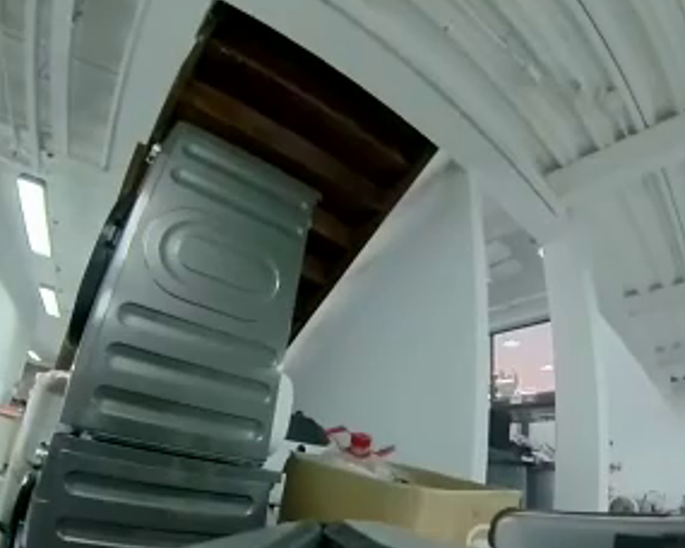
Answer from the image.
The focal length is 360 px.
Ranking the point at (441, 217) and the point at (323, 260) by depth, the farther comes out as the point at (323, 260).
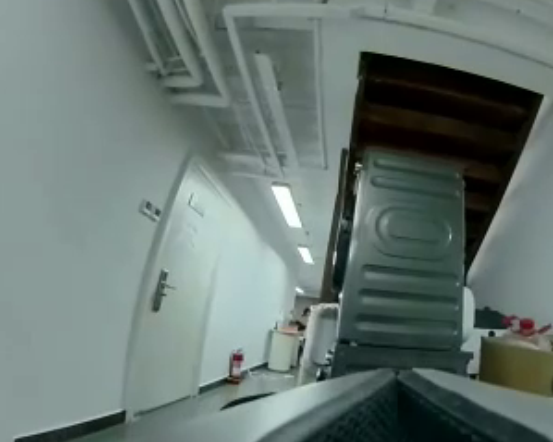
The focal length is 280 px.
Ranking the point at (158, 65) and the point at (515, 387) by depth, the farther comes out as the point at (158, 65).
